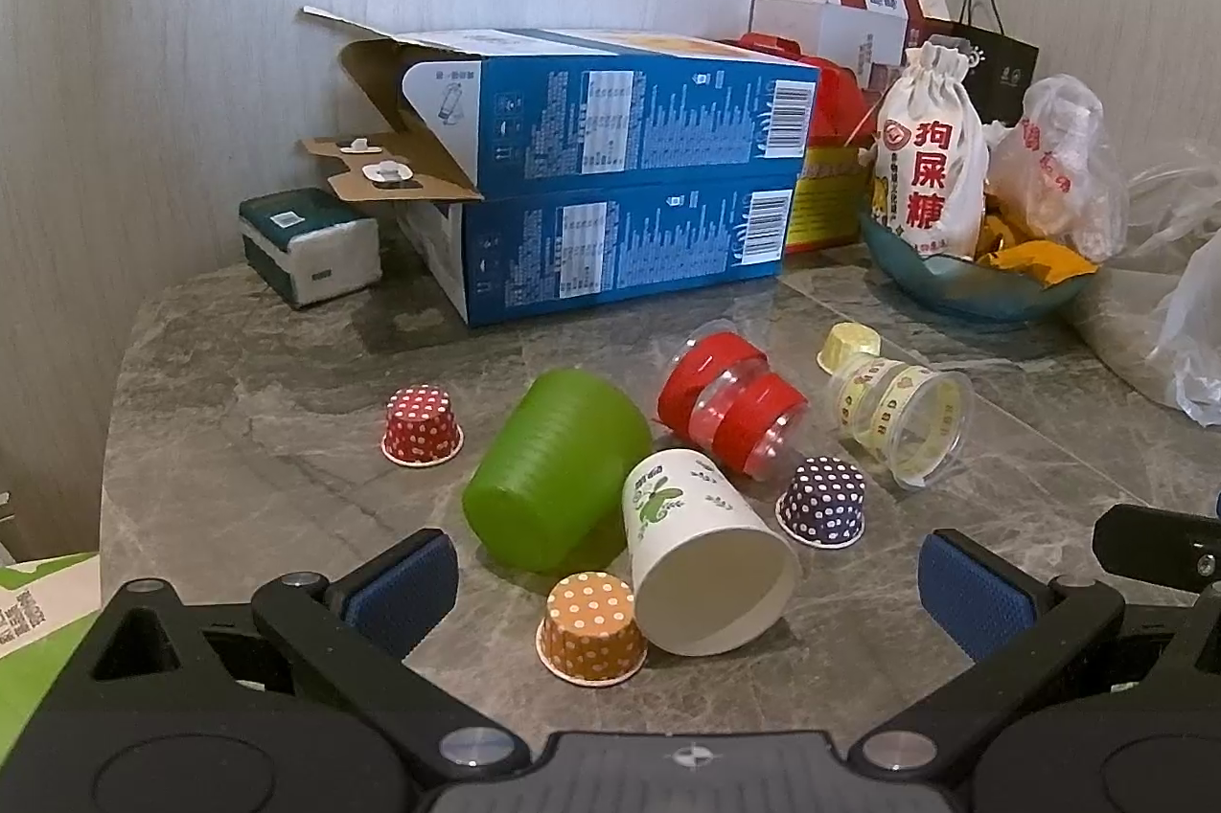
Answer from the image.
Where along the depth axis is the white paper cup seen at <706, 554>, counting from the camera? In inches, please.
11.0
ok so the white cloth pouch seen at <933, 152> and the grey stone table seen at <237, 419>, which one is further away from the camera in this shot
white cloth pouch
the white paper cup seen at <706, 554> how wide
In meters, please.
0.065
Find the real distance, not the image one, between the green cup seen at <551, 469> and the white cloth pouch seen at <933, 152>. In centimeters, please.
44.4
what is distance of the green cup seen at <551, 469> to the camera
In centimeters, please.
32.1
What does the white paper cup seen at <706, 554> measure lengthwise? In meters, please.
0.096
